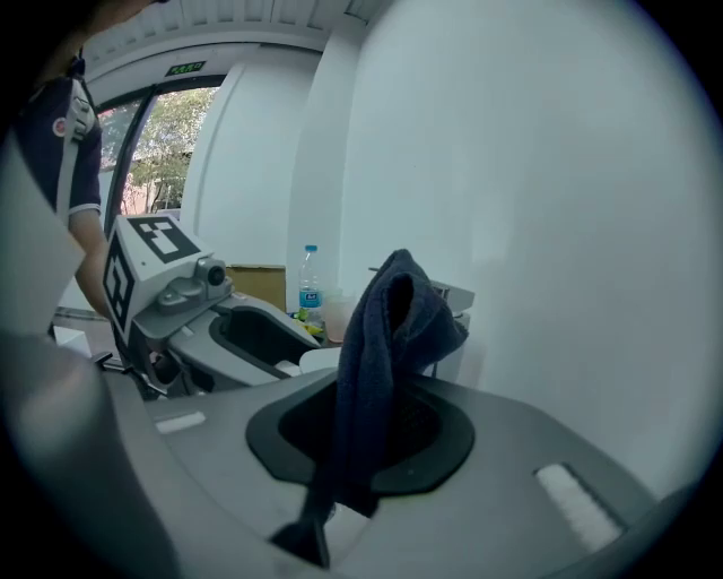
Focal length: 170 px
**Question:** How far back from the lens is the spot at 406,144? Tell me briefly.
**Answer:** The range from the camera to the spot at 406,144 is 29 cm.

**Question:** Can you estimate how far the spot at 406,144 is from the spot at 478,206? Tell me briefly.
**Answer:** The spot at 478,206 and the spot at 406,144 are 23 cm apart.

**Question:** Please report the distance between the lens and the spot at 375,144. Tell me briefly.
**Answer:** The camera is separated from the spot at 375,144 by 39 cm.

